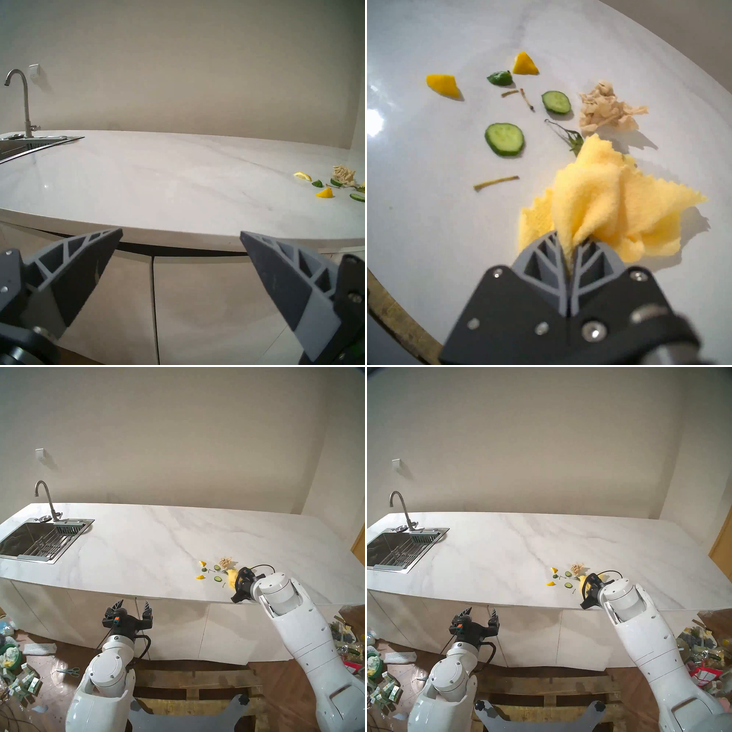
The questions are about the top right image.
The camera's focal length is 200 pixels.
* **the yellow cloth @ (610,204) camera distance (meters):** 0.096
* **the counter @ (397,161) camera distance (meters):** 0.119
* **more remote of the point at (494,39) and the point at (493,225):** point at (494,39)
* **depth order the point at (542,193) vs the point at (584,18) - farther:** point at (584,18)
